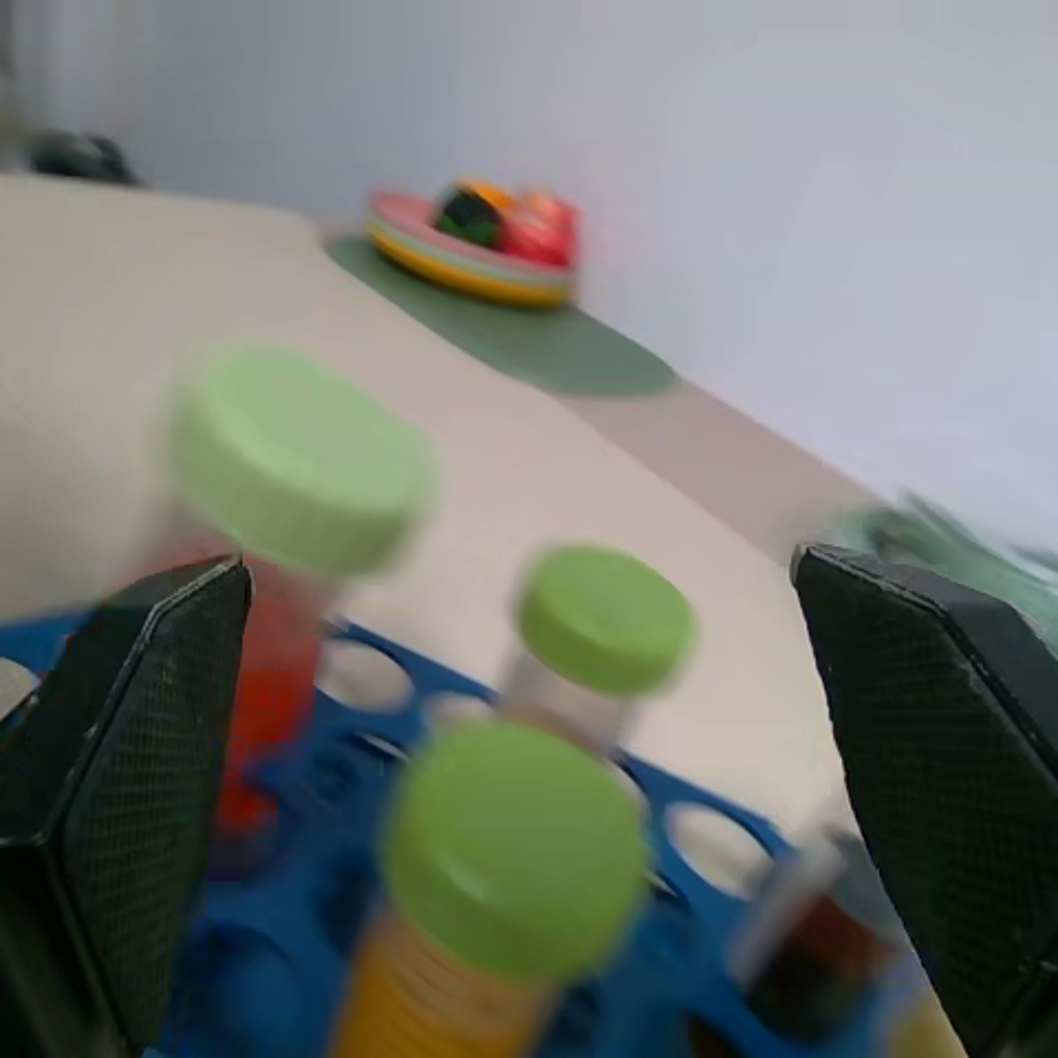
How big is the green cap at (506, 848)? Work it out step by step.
Real span ≈ 3.3 cm
Edge pixels: (394, 811), (643, 894)
Span in the image = √((643 − 394)² + (894 − 811)²) = 262 px
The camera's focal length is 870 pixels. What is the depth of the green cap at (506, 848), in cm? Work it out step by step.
Depth = focal length × real span / span in the image = 870 × 3.3 / 262 = 11.0 cm
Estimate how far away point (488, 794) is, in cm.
11.3
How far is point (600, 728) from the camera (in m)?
0.164
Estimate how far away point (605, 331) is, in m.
0.773
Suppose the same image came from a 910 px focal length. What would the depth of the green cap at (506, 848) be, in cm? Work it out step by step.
Depth = focal length × real span / span in the image = 910 × 3.3 / 262 = 11.5 cm
